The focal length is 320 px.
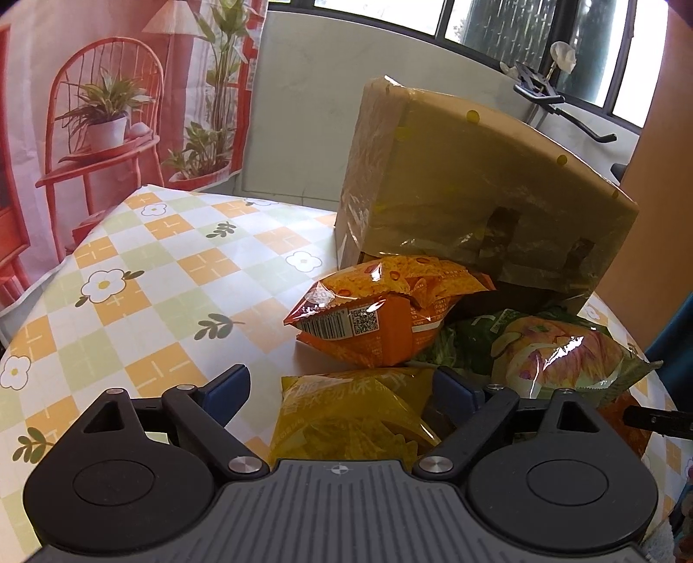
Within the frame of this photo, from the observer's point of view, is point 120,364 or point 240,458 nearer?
point 240,458

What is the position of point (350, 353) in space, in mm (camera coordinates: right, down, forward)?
(5, 41, 208)

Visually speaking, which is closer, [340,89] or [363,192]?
[363,192]

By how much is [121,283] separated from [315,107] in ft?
4.70

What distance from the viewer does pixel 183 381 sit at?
0.24m

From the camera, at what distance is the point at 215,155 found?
45.43 inches

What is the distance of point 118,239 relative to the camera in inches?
13.98

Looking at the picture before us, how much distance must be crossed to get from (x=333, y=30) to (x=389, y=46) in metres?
0.28

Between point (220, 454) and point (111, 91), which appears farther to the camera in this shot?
point (111, 91)

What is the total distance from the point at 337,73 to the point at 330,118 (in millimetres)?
237

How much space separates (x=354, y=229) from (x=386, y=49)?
1.48 metres

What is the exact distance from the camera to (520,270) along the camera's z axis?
279 mm

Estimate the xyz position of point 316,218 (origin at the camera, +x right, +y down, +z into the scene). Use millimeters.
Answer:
(-40, -111, 499)

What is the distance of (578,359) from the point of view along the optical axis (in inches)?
6.09

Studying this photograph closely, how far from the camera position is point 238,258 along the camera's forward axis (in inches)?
14.93

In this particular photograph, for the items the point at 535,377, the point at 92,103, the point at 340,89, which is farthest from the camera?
the point at 340,89

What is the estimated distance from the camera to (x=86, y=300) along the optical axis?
268 millimetres

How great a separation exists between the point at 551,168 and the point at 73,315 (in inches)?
18.50

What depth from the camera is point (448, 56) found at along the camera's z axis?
1.28 m

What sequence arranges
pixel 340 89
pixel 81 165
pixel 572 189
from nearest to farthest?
pixel 572 189 → pixel 81 165 → pixel 340 89

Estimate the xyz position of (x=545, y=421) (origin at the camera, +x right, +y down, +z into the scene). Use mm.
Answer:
(55, 35, 69)

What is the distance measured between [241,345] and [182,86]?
1006 mm

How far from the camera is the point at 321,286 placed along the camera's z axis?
0.21 meters
